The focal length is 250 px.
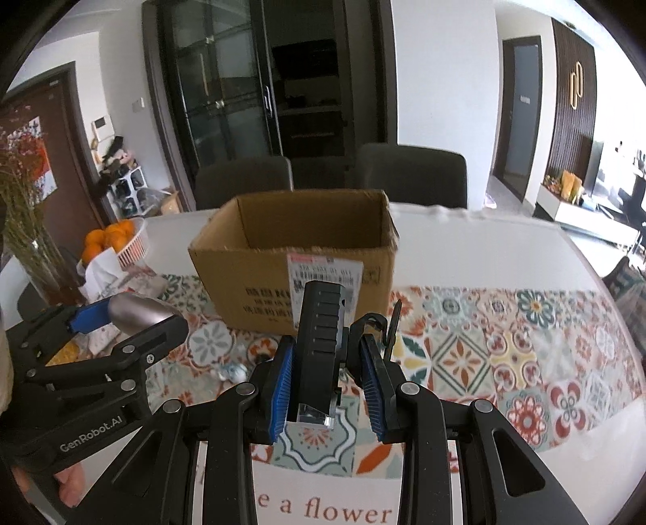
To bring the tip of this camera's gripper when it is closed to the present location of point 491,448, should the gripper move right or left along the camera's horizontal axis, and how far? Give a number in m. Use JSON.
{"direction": "right", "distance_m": 0.045}

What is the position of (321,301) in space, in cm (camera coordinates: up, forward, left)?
(-1.2, 12.2, 0.2)

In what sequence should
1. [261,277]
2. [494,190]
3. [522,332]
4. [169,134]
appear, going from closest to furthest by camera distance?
[261,277] < [522,332] < [169,134] < [494,190]

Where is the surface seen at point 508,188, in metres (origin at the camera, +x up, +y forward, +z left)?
(1.185, 2.499, -2.405)

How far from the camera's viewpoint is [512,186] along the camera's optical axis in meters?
2.52

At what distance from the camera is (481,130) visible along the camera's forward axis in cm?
103.5

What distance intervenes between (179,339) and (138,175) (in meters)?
2.10

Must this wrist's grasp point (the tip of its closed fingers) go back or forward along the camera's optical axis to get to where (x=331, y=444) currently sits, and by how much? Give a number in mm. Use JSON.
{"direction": "forward", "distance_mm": 105}

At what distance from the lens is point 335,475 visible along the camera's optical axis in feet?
0.68

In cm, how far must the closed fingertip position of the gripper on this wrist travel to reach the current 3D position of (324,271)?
12.7

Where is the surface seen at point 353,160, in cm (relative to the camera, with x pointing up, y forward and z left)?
(80.5, 156.4, -18.6)

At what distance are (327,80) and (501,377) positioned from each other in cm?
345.1

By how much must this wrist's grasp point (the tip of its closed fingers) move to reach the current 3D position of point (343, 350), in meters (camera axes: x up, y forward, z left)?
(0.002, -0.015, -0.007)

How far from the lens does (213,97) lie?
1.19m

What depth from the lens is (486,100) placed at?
0.90m

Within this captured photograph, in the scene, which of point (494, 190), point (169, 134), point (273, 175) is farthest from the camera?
point (494, 190)

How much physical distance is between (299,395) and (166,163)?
199.3cm

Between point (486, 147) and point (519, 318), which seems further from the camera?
point (486, 147)

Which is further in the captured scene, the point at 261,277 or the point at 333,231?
the point at 333,231

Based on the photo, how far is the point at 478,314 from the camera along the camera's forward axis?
0.34 metres

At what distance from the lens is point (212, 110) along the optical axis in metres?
1.25

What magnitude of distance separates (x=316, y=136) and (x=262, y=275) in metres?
3.25

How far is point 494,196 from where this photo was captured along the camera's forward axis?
2308 mm

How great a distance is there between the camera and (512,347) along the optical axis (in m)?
0.29

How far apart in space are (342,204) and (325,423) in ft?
1.01

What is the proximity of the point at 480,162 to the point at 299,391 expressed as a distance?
5.282ft

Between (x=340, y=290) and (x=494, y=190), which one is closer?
(x=340, y=290)
